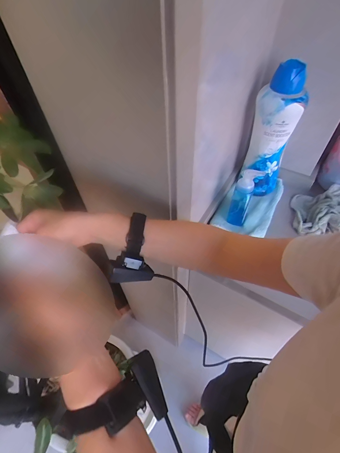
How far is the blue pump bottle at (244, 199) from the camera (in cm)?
65.4
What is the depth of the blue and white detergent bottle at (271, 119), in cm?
64.9
